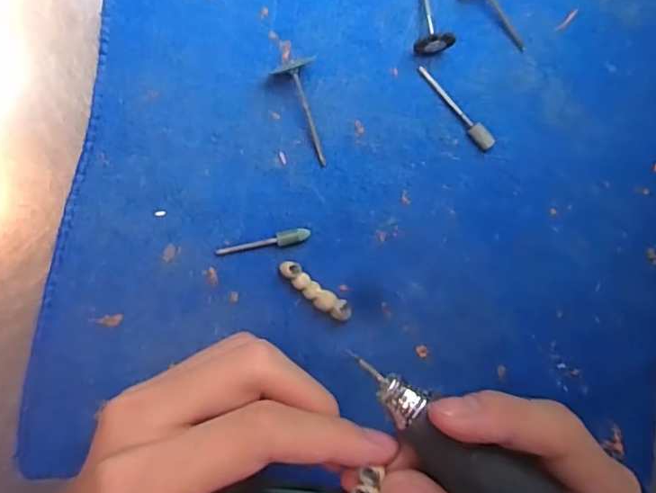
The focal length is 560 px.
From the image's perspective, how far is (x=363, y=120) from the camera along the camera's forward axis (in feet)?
0.827

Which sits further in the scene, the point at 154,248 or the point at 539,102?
the point at 539,102

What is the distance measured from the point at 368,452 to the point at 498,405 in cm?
4.5

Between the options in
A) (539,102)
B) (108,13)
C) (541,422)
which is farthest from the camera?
(539,102)

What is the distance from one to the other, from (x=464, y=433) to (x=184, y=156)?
15.2cm

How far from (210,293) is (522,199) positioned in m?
0.153

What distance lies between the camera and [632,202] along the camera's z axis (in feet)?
0.930

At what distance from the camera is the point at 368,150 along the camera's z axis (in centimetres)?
25.3

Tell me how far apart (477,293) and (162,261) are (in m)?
0.145

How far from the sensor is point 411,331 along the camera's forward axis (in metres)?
0.265

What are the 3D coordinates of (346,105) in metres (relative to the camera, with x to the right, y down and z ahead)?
(0.008, -0.064, 0.250)

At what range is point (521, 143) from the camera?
0.883 feet

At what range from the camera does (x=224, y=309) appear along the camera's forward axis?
24.8 centimetres

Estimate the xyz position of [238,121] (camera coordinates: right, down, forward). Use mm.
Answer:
(-39, -55, 241)

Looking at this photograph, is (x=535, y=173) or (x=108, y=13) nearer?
(x=108, y=13)

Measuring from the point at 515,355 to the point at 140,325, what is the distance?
173 millimetres

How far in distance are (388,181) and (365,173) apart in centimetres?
1.1

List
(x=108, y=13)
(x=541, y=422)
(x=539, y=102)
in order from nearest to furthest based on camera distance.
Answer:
(x=541, y=422), (x=108, y=13), (x=539, y=102)

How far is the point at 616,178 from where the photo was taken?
0.921 feet

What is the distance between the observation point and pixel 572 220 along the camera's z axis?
0.277m

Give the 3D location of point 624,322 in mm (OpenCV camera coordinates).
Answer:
(144, 36, 286)

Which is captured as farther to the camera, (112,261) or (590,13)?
(590,13)

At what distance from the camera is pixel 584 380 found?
284 mm
